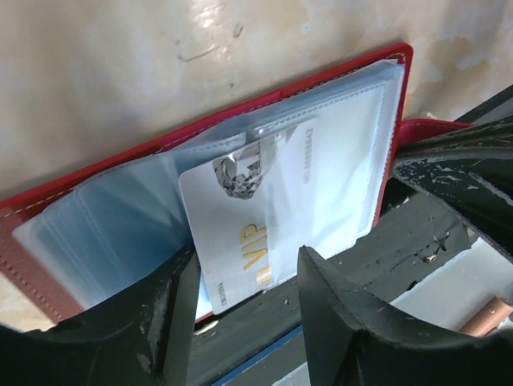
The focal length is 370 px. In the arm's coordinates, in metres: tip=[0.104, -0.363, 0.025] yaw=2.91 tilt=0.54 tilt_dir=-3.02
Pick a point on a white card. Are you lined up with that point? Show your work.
White card: pixel (253, 216)
Going straight down, the gripper lands at: (241, 250)
Error right in the image: about 0.006 m
Error up in the image: about 0.016 m
Image right, in the arm's axes = (cos(yaw), sin(yaw)) = (cos(2.91), sin(2.91)) = (-0.973, 0.230)
Image up, in the arm's axes = (-sin(yaw), cos(yaw)) = (-0.230, -0.973)
Move = error right * image right + error up * image up = 0.006 * (-0.973, 0.230) + 0.016 * (-0.230, -0.973) = (-0.010, -0.014) m
Target = tip + move = (0.104, -0.363) + (-0.010, -0.014) = (0.094, -0.377) m
Length of the move = sqrt((-0.010)^2 + (-0.014)^2) = 0.017 m
Lined up (within 0.02 m)? 0.017 < 0.02, so yes
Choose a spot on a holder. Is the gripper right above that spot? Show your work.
Holder: pixel (3, 238)
Going straight down, the gripper lands at: (241, 250)
Error right in the image: about -0.075 m
Error up in the image: about 0.034 m
Image right, in the arm's axes = (cos(yaw), sin(yaw)) = (cos(2.91), sin(2.91)) = (-0.973, 0.230)
Image up, in the arm's axes = (-sin(yaw), cos(yaw)) = (-0.230, -0.973)
Move = error right * image right + error up * image up = -0.075 * (-0.973, 0.230) + 0.034 * (-0.230, -0.973) = (0.065, -0.050) m
Target = tip + move = (0.104, -0.363) + (0.065, -0.050) = (0.169, -0.413) m
Length of the move = sqrt(0.065^2 + (-0.050)^2) = 0.082 m
Lined up (within 0.02 m)? 0.082 >= 0.02, so no
